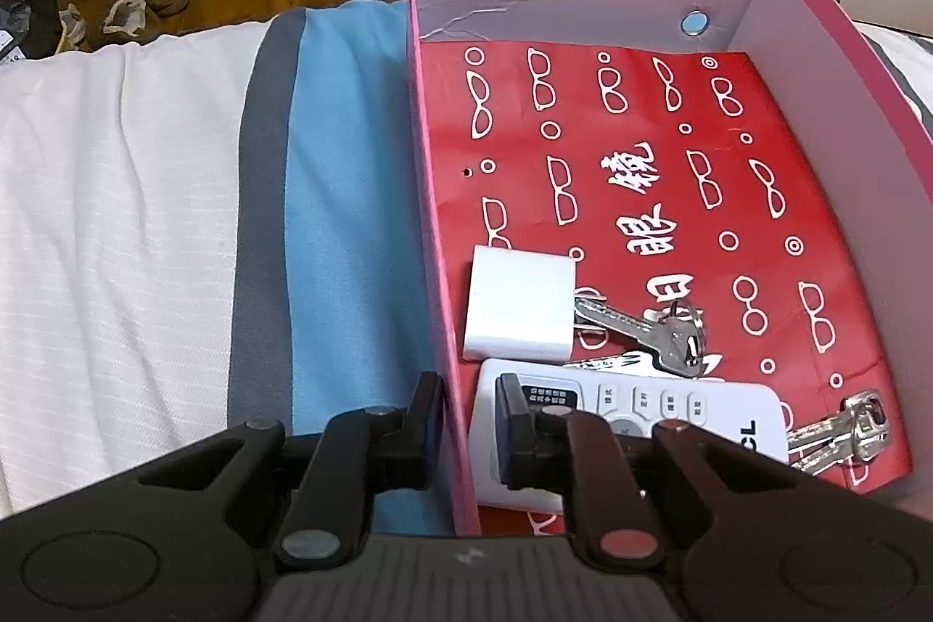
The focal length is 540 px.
If I'm looking through this camera, how far away is the white charger at column 518, row 303? ~8.1 in
If I'm looking through this camera, how far away is the pink box at column 894, row 104? ~7.3 in
Grasp planning: width of the white charger at column 518, row 303? ~1.7 in
